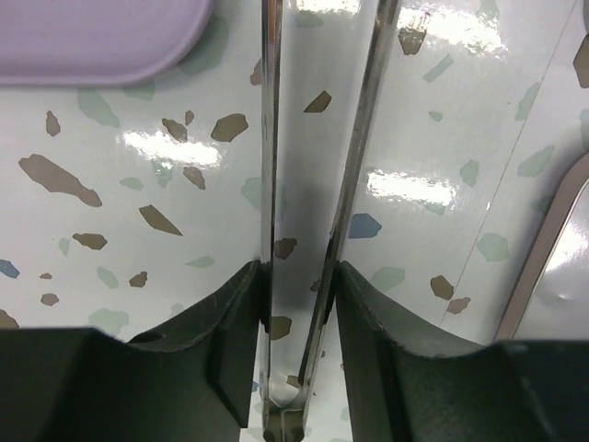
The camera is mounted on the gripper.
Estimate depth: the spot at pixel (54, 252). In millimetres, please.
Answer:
150 mm
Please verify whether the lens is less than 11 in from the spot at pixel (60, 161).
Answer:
Yes
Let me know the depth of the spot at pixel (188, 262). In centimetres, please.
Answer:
15.1 cm
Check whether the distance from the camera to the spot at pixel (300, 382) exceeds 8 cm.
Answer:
Yes
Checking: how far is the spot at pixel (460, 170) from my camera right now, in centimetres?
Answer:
13.3 cm
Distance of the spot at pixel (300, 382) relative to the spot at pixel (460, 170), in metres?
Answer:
0.124 m
